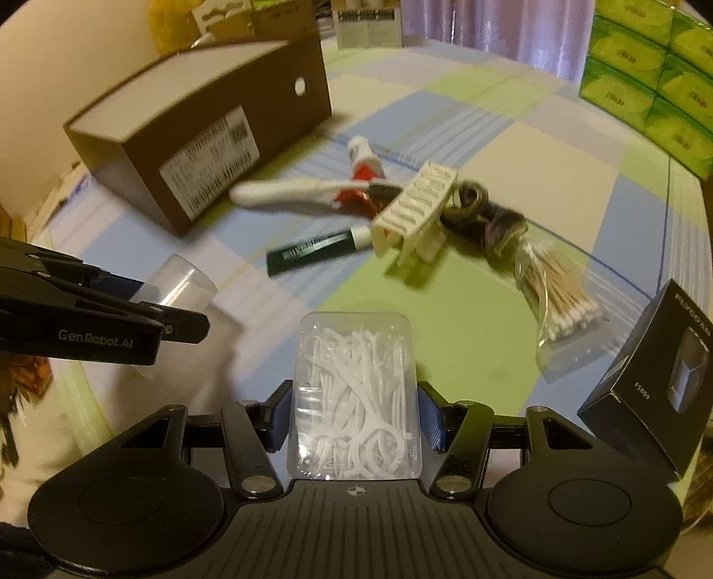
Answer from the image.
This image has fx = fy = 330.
The distance between the lens and the surface at (385, 61) is 18.5 inches.
The actual distance between the surface at (403, 336) and the surface at (512, 161) is close to 10.8 inches.
The range from the camera to the surface at (327, 380) is 4.9 inches.
The depth of the surface at (399, 411) is 4.6 inches.
Between the surface at (403, 336) and the surface at (182, 420), the object deeper in the scene is the surface at (403, 336).
Relative to the camera, the surface at (512, 161) sits at a depth of 11.7 inches.
Straight-line distance, the surface at (399, 411) to the surface at (385, 61): 23.2 inches.
